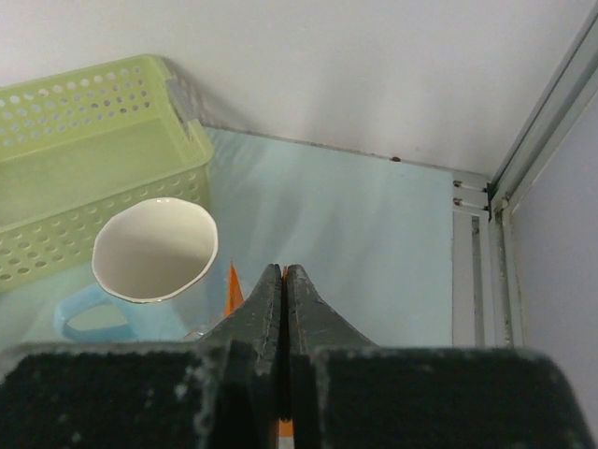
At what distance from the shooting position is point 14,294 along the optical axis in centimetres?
35.5

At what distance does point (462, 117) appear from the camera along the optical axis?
0.45 meters

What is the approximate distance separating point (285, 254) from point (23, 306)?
0.793ft

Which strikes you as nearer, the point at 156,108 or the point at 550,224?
the point at 550,224

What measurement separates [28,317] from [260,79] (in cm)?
34.2

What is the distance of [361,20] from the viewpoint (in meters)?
0.40

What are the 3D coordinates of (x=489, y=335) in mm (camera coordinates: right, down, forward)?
(175, 102, 375)

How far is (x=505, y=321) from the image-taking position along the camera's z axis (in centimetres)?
40.0

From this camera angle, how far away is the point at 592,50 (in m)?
0.35

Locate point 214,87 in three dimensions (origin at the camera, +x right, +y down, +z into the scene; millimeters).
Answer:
(-105, -169, 494)

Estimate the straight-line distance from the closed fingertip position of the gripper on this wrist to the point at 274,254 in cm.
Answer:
24.8

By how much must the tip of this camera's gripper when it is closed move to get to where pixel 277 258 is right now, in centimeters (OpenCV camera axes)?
(-1.5, 1.6, 24.4)

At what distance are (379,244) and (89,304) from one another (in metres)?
0.27

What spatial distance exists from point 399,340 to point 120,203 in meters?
0.27

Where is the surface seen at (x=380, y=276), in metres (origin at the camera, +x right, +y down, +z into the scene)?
(0.078, 0.050, 0.386)

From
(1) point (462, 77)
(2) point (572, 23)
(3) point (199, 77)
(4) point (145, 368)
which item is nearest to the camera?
(4) point (145, 368)

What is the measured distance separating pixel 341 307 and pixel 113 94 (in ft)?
1.19

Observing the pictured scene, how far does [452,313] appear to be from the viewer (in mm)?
365

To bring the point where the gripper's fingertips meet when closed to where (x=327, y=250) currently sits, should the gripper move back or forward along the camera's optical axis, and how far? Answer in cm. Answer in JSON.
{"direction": "forward", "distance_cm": 25.3}

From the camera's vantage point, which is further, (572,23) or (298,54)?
(298,54)

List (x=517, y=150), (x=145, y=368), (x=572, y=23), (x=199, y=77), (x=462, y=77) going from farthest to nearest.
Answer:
(x=199, y=77), (x=517, y=150), (x=462, y=77), (x=572, y=23), (x=145, y=368)

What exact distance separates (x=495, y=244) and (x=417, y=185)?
10.8 cm

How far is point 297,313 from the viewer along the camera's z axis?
96mm

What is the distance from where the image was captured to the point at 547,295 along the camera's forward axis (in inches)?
14.78

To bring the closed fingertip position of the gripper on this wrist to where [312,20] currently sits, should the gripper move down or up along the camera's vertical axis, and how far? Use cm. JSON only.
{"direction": "up", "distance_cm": 22.5}

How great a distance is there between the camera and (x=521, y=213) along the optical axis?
46.5 cm
